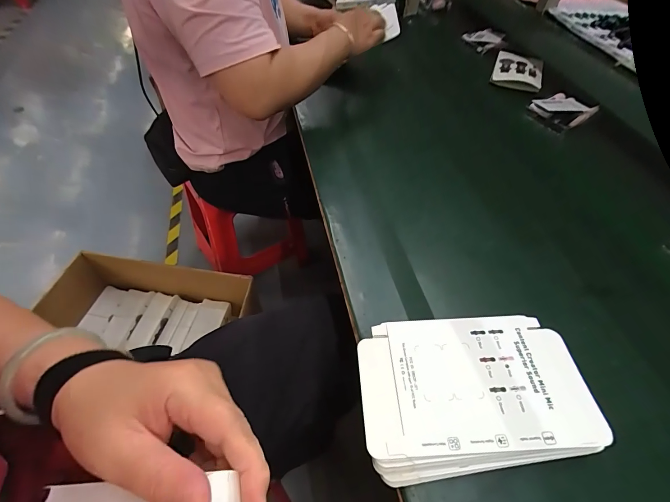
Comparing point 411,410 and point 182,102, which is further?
point 182,102

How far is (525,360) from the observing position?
1.006ft

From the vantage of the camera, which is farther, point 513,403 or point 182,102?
point 182,102

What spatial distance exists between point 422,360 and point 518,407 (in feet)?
0.28

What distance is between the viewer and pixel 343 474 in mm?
759

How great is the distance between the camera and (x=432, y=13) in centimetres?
101.5

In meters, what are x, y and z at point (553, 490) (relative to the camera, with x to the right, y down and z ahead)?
(0.194, 0.213, 0.297)

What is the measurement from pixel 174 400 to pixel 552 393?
0.30 m

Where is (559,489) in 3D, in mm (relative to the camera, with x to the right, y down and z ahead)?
(200, 212, 298)

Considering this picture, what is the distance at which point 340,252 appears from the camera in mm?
452

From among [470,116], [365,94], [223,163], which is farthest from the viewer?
[365,94]

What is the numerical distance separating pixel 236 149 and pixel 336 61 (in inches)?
11.21

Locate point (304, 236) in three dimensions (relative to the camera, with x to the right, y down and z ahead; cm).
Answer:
(-12.8, -6.0, 140.8)

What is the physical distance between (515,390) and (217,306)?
0.97m

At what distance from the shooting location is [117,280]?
1.08 metres

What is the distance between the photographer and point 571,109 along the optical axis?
2.123 feet

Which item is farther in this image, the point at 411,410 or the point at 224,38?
the point at 224,38

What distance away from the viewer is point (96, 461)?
0.573ft

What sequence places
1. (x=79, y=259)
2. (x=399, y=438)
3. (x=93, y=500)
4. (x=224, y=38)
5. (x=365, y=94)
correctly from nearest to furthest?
1. (x=93, y=500)
2. (x=399, y=438)
3. (x=224, y=38)
4. (x=365, y=94)
5. (x=79, y=259)

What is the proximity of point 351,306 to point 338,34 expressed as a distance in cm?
50.5

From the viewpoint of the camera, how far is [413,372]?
302 millimetres

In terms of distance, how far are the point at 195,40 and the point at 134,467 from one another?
1.775 ft

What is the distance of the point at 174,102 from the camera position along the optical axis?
0.69 m
